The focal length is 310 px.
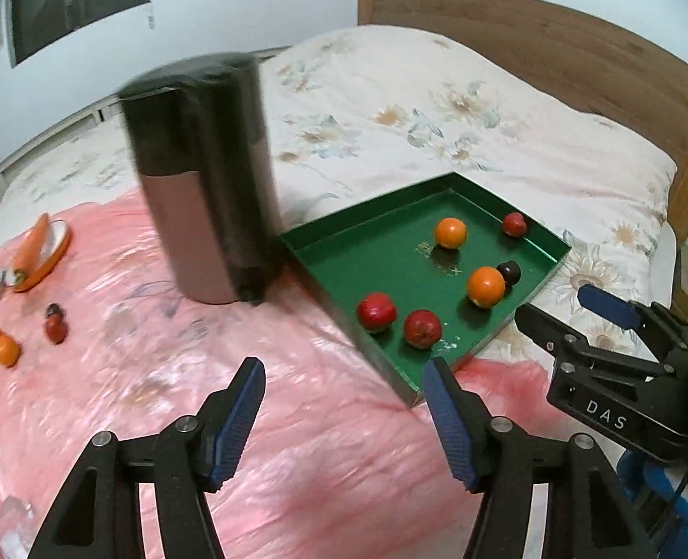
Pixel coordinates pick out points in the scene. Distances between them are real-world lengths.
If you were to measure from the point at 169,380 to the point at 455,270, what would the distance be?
1.030 ft

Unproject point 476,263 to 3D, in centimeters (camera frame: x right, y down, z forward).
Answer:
(15.7, -1.9, 34.0)

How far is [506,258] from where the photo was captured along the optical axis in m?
0.35

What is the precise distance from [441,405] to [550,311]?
0.906 ft

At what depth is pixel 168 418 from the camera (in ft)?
0.67

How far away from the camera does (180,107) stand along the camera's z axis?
6.57 inches

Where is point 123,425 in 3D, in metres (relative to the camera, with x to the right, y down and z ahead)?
(-0.190, 0.126, 0.192)

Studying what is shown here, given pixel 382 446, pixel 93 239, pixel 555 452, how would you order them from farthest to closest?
pixel 93 239 > pixel 382 446 > pixel 555 452

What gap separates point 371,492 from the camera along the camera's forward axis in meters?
0.17

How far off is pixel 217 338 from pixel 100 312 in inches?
6.70

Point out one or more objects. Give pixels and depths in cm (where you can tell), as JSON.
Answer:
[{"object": "tall dark cylinder", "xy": [205, 181]}, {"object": "wooden headboard", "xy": [591, 60]}, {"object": "green tray", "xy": [420, 270], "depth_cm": 33.0}, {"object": "orange plate", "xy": [51, 262]}]

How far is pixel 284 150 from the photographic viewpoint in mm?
532

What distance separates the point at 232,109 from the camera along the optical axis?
146 mm

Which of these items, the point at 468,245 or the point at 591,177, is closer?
the point at 468,245

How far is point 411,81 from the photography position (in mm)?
664

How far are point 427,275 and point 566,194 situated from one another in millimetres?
373

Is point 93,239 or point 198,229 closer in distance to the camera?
point 198,229

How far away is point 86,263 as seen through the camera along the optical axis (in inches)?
13.16
